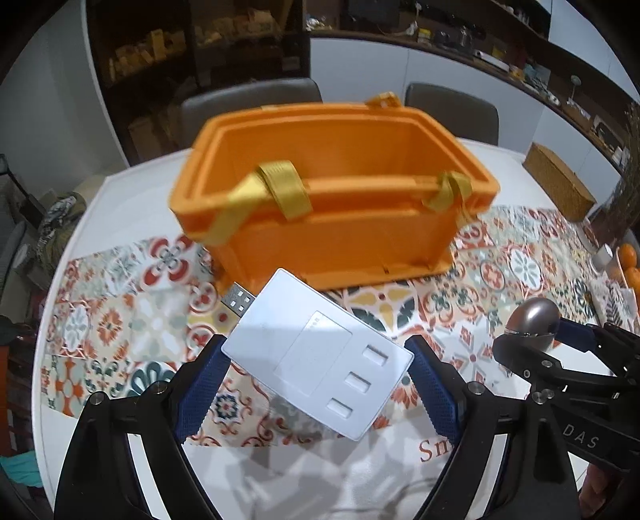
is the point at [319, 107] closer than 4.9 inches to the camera No
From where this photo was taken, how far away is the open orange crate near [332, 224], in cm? Estimated at 19.3 centimetres.
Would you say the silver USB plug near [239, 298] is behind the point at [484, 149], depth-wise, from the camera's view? No
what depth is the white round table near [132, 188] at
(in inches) Approximately 16.4 inches.
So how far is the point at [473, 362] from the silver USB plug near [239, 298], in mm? The distance is about 264 millimetres.
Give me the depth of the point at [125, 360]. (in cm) About 22.2 centimetres from the camera.
